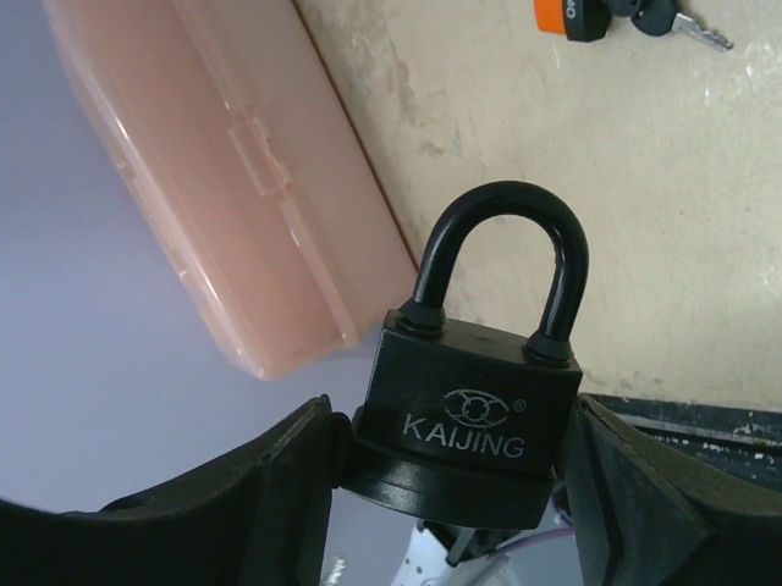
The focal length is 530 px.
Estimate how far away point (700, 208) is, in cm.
30.9
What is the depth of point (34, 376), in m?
0.594
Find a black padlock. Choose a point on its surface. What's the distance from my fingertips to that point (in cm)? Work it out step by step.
Where the fingertips would meet: at (452, 394), depth ~ 14.8 cm
Black padlock: at (462, 415), depth ~ 13.2 cm
Forward = object depth - fingertip depth = 13.2 - 14.8 = -1.6 cm
Right of the fingertips ~ 0.3 cm
Down from the fingertips ~ 0.3 cm
Straight-line distance = sqrt(forward**2 + right**2 + down**2) = sqrt((-1.6)**2 + 0.3**2 + 0.3**2) = 1.7 cm
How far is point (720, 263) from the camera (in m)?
0.317
